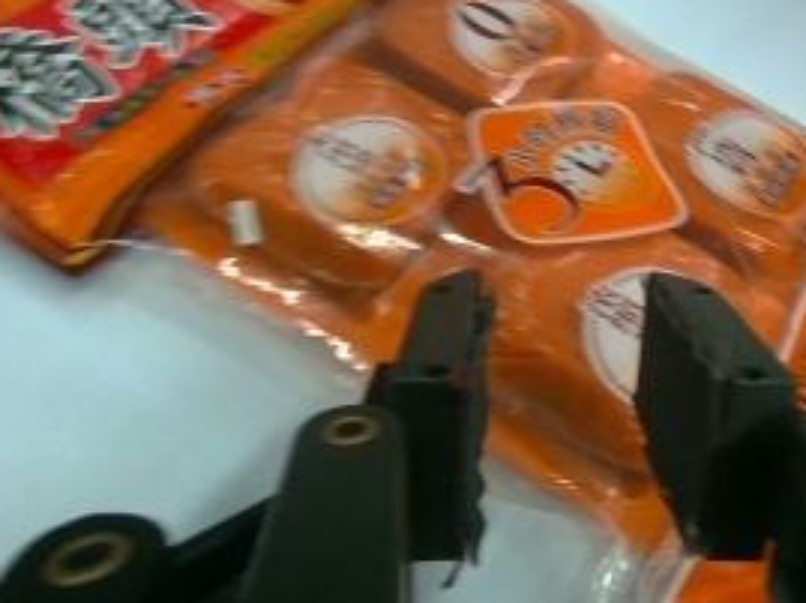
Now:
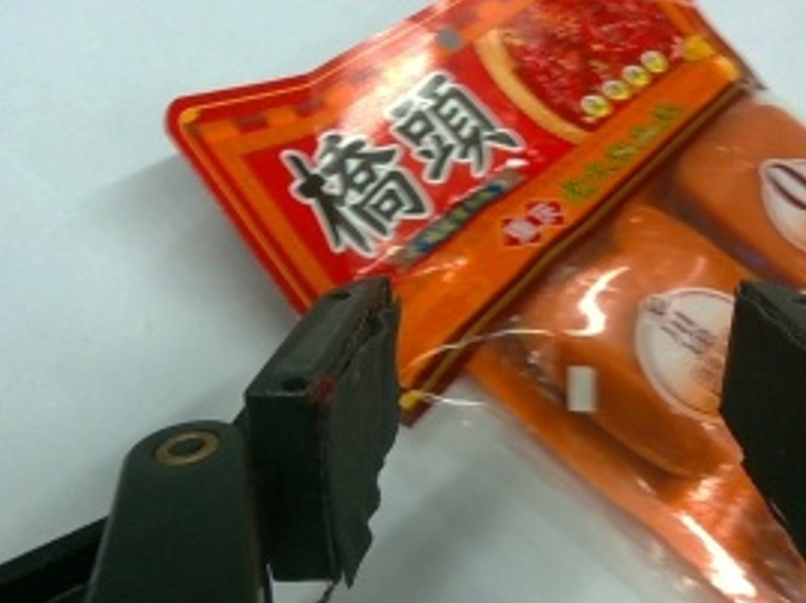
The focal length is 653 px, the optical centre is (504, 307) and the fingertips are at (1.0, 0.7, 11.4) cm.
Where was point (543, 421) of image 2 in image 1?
[207, 251]
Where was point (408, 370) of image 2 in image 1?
[81, 228]
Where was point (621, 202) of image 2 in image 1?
[307, 57]
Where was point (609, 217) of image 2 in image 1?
[292, 71]
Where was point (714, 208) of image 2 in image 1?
[402, 50]
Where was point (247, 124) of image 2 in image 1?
out of view
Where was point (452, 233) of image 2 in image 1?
[137, 110]
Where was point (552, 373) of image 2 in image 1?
[214, 209]
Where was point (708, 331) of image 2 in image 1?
[370, 152]
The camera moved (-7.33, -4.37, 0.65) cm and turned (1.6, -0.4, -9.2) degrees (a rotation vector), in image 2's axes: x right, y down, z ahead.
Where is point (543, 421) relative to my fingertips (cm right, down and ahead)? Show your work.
In image 1: (207, 251)
Lens distortion: small
Corrected for the turn = (207, 251) rotated by (-1.6, 0.4, 9.2) degrees = (225, 223)
Shift in x = 225 - 543 = -318 px
Pixels from centre = 225 - 504 = -279 px
Depth = (focal length · move right - pixels from centre · move ahead) / shift = (653 · (-7.33) - (-279) · 0.65) / (-318) = (-4786.49 - (-181.35)) / (-318) = -4605.14 / (-318) = 14.5 cm
Right of the camera = (x - centre x) · depth / focal length = (543 - 504) · 14.5 / 653 = 0.9 cm
Down from the camera = (y - centre y) · depth / focal length = (421 - 307) · 14.5 / 653 = 2.5 cm
Offset = (right, down, depth) - fingertips = (0.9, 2.5, 14.5) - (1.0, 0.7, 11.4) = (-0.1, 1.8, 3.1) cm
Would the fingertips close on that exact spot? no
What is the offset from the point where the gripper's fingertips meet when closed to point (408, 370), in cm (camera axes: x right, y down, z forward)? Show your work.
In image 1: (81, 228)
Lens distortion: small
Corrected for the turn = (81, 228) rotated by (-1.6, 0.4, 9.2) degrees = (106, 181)
Shift in x = 106 - 408 = -302 px
Pixels from centre = 106 - 504 = -398 px
Depth = (focal length · move right - pixels from centre · move ahead) / shift = (653 · (-7.33) - (-398) · 0.65) / (-302) = (-4786.49 - (-258.7)) / (-302) = -4527.79 / (-302) = 15.0 cm
Right of the camera = (x - centre x) · depth / focal length = (408 - 504) · 15.0 / 653 = -2.2 cm
Down from the camera = (y - centre y) · depth / focal length = (370 - 307) · 15.0 / 653 = 1.4 cm
Offset = (right, down, depth) - fingertips = (-2.2, 1.4, 15.0) - (1.0, 0.7, 11.4) = (-3.2, 0.7, 3.6) cm
Would the fingertips close on that exact spot? no
